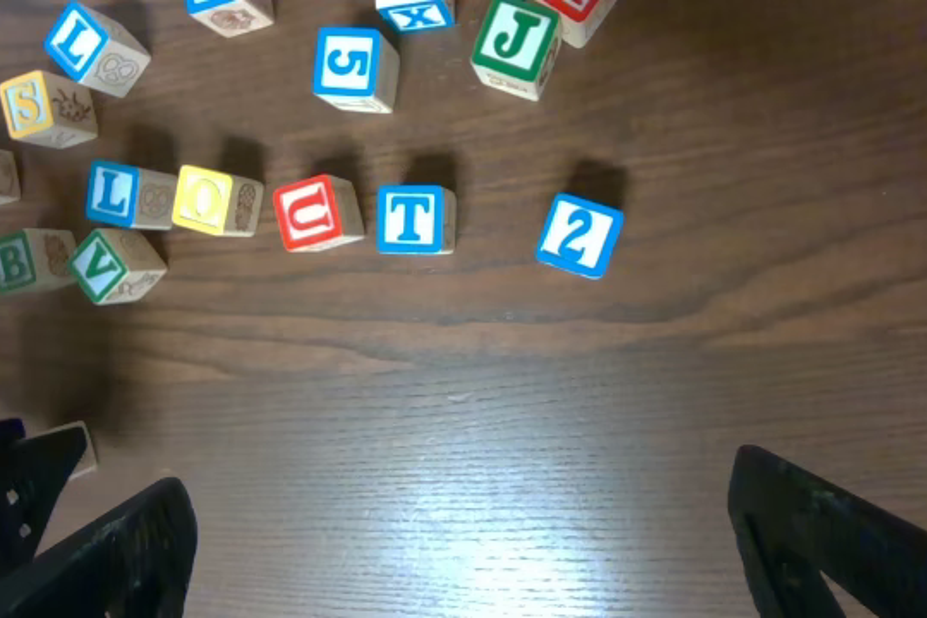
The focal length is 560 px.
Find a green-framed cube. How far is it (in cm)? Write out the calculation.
Pixel: (30, 254)
Opposite edges: (29, 228), (35, 290)
Size in pixels = √((35 - 29)² + (290 - 228)²) = 62 px
Real size ≈ 3.4 cm
Depth = focal length · real size / size in pixels = 560 · 3.4 / 62 = 30.7 cm
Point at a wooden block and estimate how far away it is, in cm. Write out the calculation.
Pixel: (45, 102)
Opposite edges: (39, 71), (58, 148)
Size in pixels = √((58 - 39)² + (148 - 71)²) = 79 px
Real size ≈ 4.1 cm
Depth = focal length · real size / size in pixels = 560 · 4.1 / 79 = 29.1 cm
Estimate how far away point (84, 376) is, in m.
0.335
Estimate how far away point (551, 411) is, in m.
0.274
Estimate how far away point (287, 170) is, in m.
0.293
